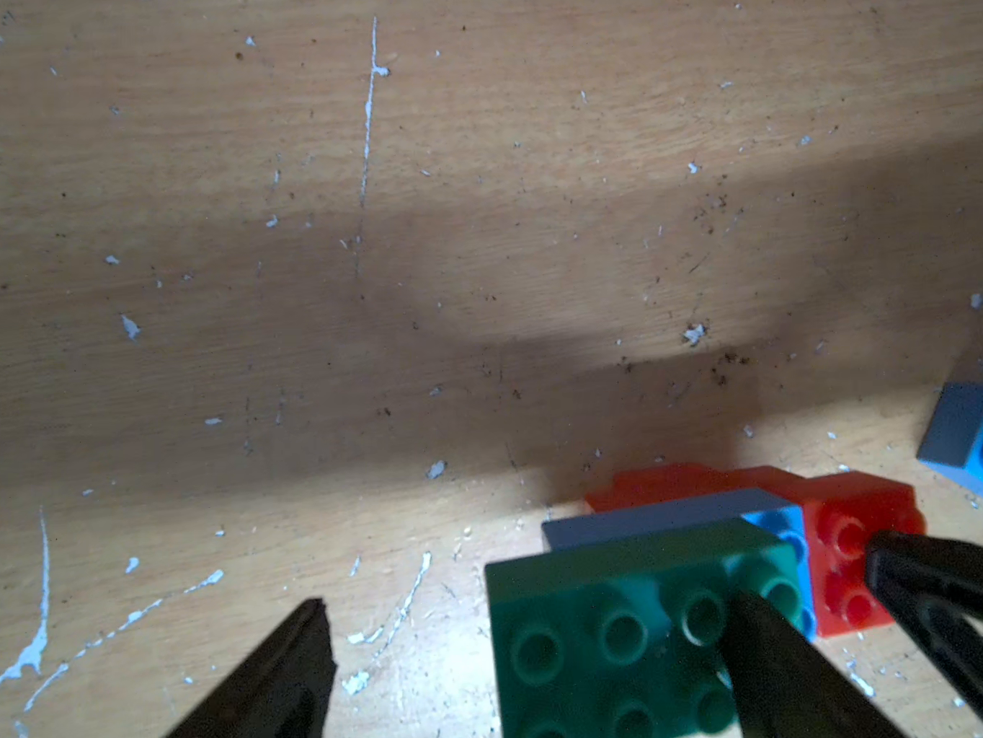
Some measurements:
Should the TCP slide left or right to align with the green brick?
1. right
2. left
1. right
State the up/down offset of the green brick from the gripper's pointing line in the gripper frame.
Up 1.6 centimeters.
